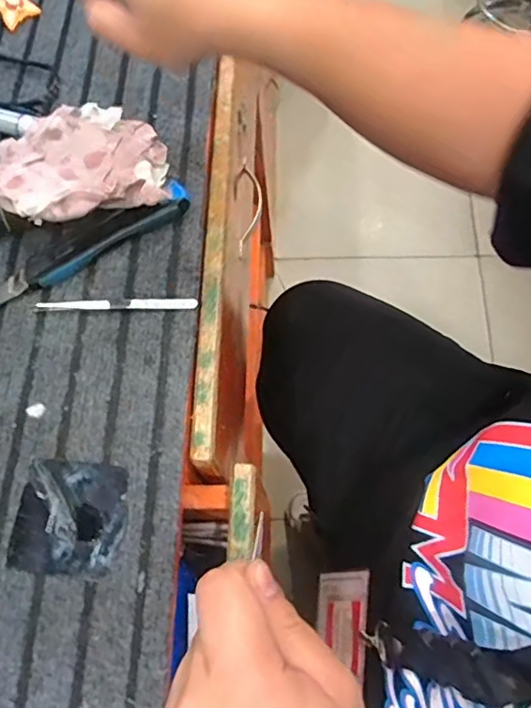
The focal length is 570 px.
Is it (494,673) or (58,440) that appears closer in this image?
(494,673)

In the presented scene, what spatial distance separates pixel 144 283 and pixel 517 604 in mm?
351

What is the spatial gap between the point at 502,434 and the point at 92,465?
28.3cm

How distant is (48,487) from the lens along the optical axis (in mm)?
411

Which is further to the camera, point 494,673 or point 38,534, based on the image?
point 38,534

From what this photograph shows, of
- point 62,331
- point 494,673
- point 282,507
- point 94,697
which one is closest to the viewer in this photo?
point 494,673

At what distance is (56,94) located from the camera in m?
0.57

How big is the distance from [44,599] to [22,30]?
0.57 meters

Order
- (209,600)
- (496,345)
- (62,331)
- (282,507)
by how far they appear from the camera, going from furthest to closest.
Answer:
(496,345) > (282,507) > (62,331) > (209,600)

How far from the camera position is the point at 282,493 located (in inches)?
45.32

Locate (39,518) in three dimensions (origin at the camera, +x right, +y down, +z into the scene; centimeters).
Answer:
(-16.1, 11.8, 40.4)

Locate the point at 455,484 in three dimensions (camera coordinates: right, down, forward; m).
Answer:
(0.125, 0.085, 0.372)

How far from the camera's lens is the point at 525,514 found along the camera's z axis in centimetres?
30.2

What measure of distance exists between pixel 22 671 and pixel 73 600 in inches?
2.02

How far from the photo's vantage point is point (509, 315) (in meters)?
1.26

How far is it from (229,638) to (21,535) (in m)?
0.23

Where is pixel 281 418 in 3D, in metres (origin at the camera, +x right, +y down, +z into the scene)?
(0.021, 0.084, 0.739)

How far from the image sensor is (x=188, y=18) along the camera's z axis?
0.38 metres

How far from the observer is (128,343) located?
0.46 m

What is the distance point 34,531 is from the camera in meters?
0.40

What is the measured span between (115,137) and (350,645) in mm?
465

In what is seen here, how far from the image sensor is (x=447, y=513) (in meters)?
0.37
